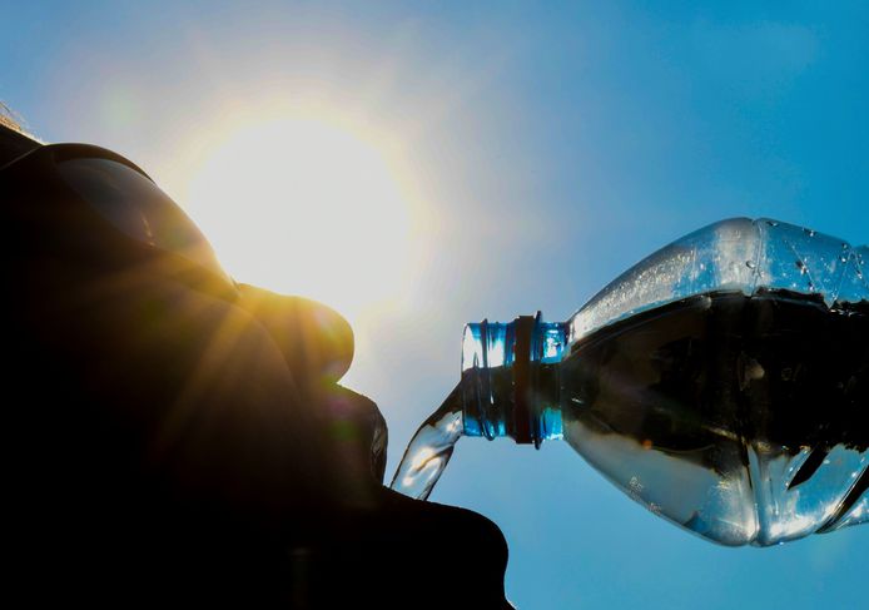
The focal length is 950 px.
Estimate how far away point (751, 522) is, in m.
0.21
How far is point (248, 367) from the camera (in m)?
0.15
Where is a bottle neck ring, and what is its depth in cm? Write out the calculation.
Pixel: (512, 378)
Edges: (509, 435), (516, 318)
Size in the image = √((516 − 509)² + (435 − 318)²) = 117 px
Actual size ≈ 2.7 cm
Distance from the camera = focal length × actual size / size in the image = 950 × 2.7 / 117 = 21.9 cm
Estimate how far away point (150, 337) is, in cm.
14.1
